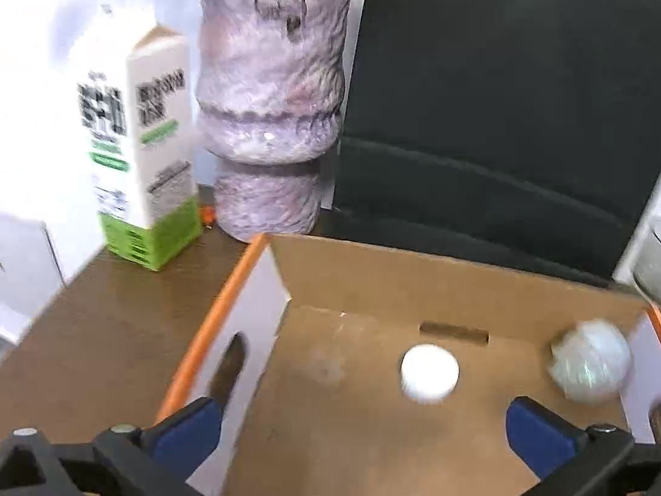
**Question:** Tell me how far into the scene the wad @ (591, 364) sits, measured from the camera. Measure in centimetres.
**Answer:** 31.4

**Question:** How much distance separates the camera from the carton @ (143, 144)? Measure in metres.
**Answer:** 0.314

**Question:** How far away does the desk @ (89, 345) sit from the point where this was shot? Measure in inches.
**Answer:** 12.5

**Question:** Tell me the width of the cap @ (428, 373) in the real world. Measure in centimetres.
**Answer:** 4.4

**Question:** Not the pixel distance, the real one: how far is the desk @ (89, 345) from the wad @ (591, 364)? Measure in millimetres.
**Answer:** 395

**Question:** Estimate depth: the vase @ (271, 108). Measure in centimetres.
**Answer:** 33.2

